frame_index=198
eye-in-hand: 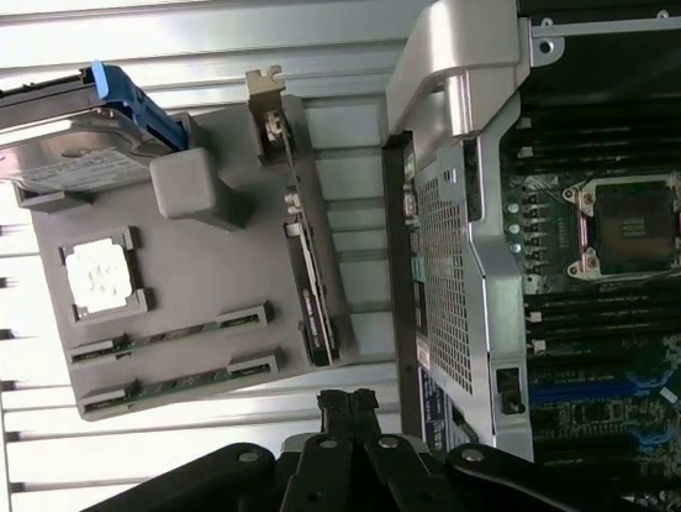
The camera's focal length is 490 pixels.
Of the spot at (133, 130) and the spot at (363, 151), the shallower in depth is the spot at (133, 130).
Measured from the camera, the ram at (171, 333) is 0.353 m away.
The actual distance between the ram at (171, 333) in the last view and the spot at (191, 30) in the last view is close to 0.230 m.
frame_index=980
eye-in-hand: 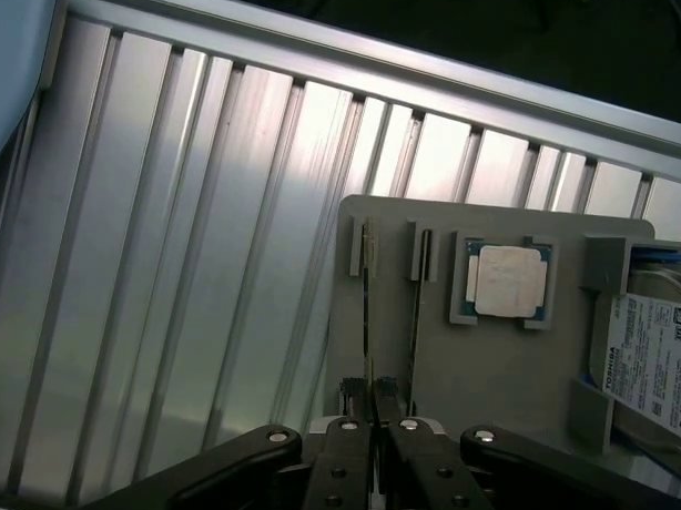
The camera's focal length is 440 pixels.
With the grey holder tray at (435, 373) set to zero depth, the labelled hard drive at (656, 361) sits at -0.061 m.
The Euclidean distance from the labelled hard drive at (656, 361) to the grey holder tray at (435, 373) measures 0.120 m.
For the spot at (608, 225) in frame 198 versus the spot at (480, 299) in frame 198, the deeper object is the spot at (608, 225) in frame 198.
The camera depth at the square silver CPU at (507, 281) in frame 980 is 0.268 m.
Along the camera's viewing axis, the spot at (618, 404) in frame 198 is 0.365 m out.
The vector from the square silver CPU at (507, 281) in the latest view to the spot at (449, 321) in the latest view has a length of 0.043 m.
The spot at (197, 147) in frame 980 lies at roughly 0.281 m from the camera.
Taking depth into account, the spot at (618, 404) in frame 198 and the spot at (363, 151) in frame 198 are 0.269 m apart.
